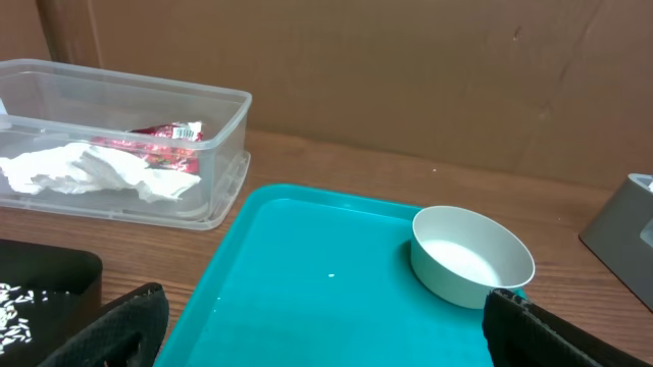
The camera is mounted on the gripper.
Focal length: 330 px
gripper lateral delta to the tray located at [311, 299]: Left by 1.4 centimetres
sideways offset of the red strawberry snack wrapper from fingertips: Left by 15.9 centimetres
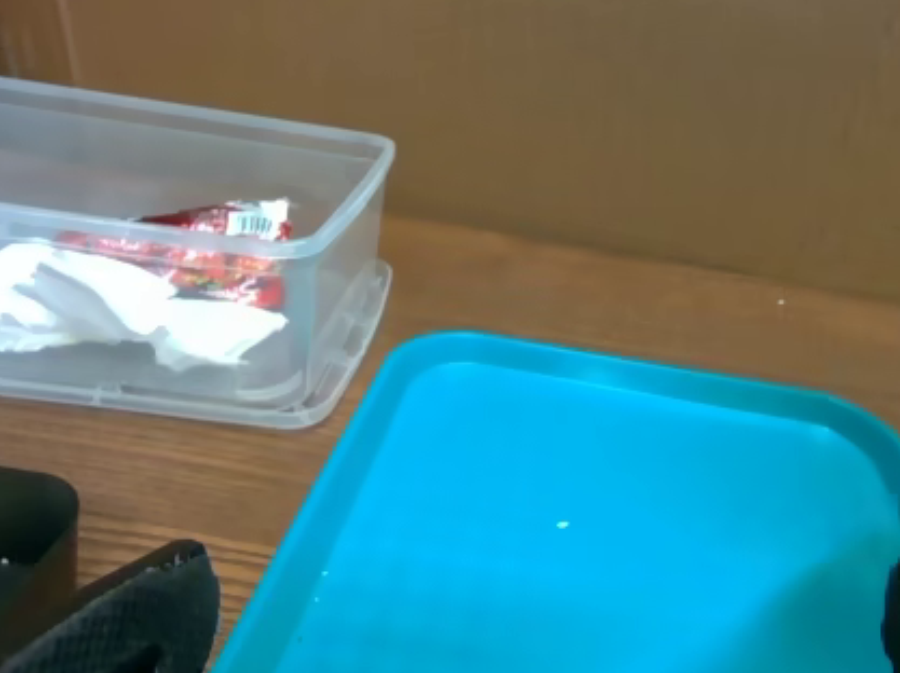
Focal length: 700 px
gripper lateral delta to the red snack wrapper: Left by 15.6 centimetres
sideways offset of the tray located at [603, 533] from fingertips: Right by 2.2 centimetres
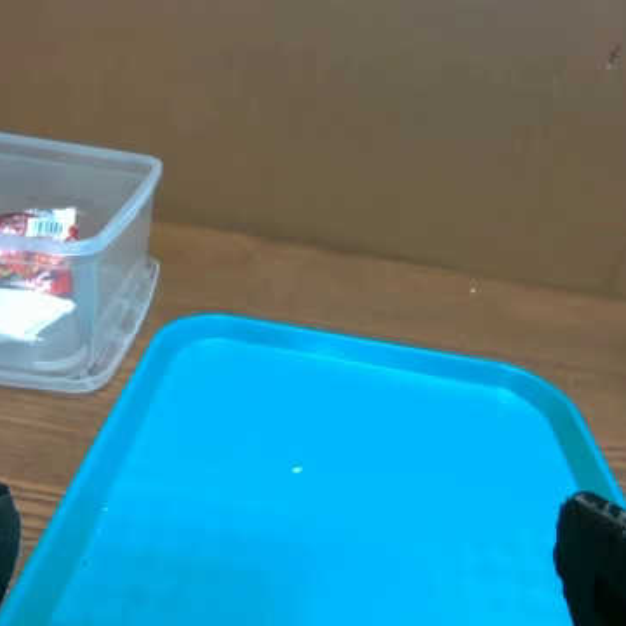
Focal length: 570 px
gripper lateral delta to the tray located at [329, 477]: Right by 2.2 centimetres
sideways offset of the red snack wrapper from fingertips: Left by 15.6 centimetres
